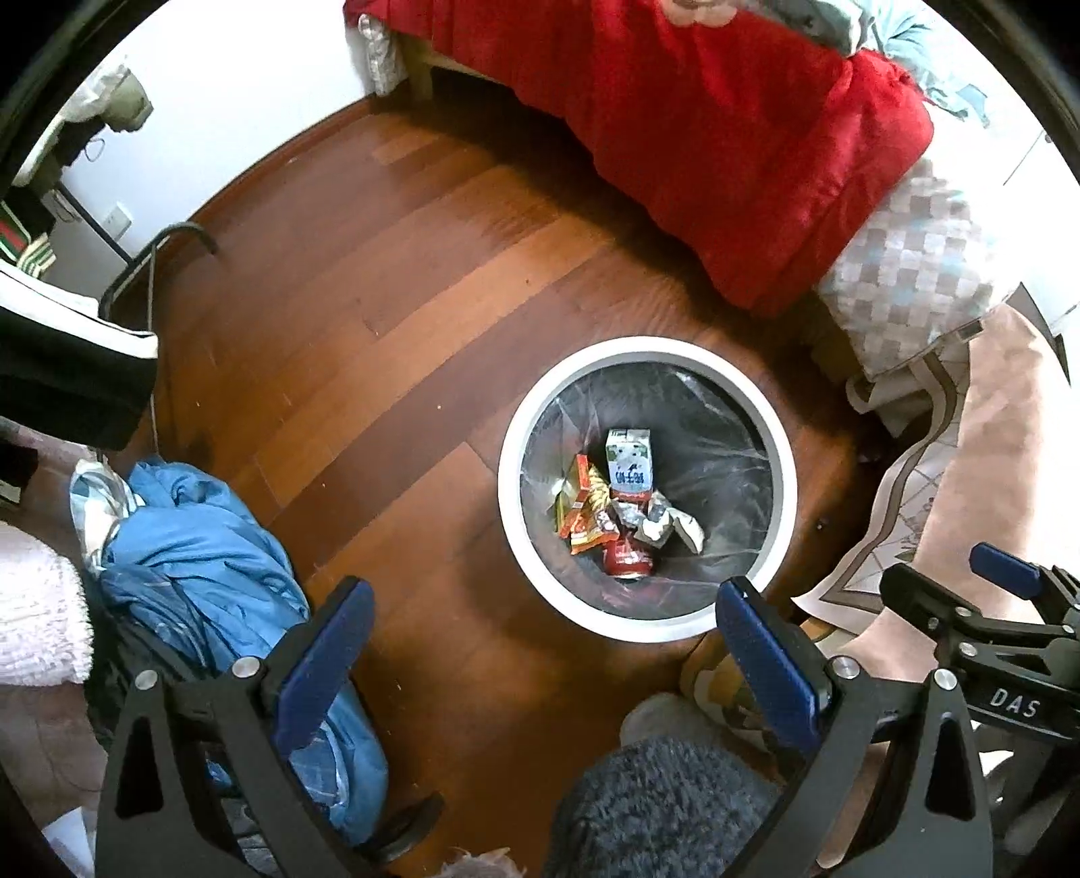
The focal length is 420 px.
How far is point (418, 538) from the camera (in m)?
0.55
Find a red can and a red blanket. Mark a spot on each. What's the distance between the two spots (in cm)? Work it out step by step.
Red can: at (628, 561), depth ≈ 47.4 cm
Red blanket: at (709, 136), depth ≈ 40.1 cm
Offset across the image ≈ 56.9 cm
Depth offset = 47.4 - 40.1 = 7.3 cm
Total distance = √(offset across the image² + depth offset²) = √(56.9² + 7.3²) = 57.4 cm
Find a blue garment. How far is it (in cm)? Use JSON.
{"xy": [203, 541], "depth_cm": 33.9}
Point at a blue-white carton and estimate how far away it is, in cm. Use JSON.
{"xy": [628, 461], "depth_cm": 44.6}
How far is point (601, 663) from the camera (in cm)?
50.7
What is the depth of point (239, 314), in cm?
65.8
